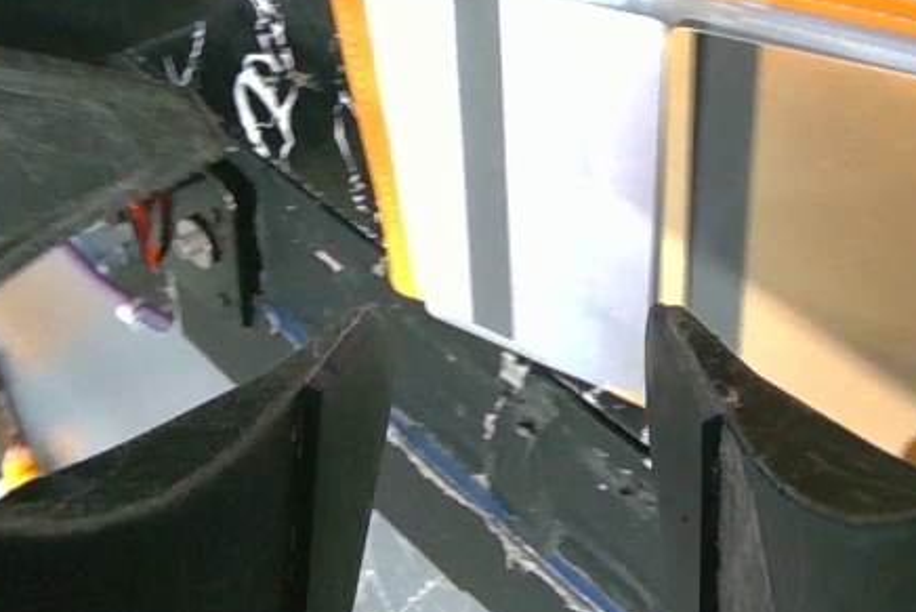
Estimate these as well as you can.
(1) Someone behind the camera is looking at the pale card at x=530, y=165. Which way should they turn their head to see the tan card at x=866, y=228, right or left?
Solution: Right.
(2) Reading across the image the way English is read, which one comes earlier, the pale card at x=530, y=165 or the tan card at x=866, y=228?
Solution: The pale card.
